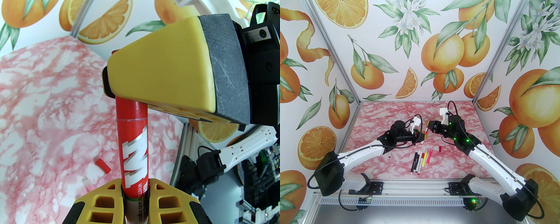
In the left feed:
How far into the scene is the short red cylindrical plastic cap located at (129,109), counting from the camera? approximately 5.9 centimetres
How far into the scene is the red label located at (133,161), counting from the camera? approximately 6.4 centimetres
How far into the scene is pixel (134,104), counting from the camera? approximately 5.9 centimetres
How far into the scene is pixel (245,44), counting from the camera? approximately 6.5 centimetres
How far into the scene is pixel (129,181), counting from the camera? approximately 6.7 centimetres
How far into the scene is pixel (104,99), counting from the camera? approximately 46.5 centimetres
